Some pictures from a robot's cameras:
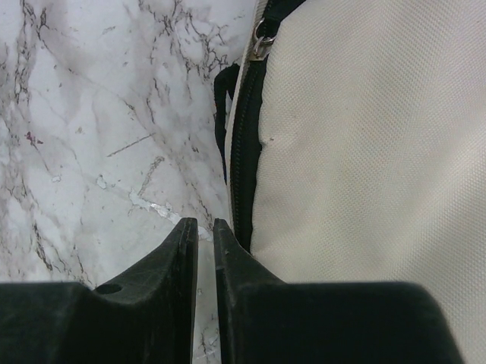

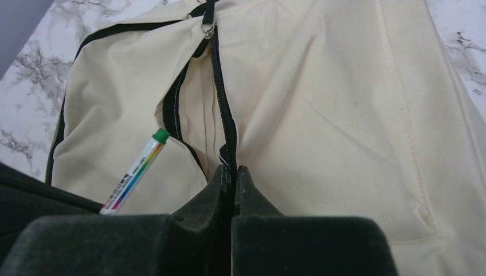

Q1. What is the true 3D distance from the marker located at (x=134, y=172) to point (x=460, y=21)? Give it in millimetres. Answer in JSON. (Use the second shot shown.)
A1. {"answer_mm": 365}

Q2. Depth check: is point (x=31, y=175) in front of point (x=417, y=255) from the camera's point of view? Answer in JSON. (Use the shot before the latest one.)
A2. {"answer": false}

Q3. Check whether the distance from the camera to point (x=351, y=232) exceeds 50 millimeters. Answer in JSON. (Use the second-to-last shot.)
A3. {"answer": true}

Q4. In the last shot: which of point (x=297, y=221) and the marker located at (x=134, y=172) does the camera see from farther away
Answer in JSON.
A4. {"answer": "marker located at (x=134, y=172)"}

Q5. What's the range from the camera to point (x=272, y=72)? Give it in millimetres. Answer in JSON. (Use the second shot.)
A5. {"answer_mm": 249}

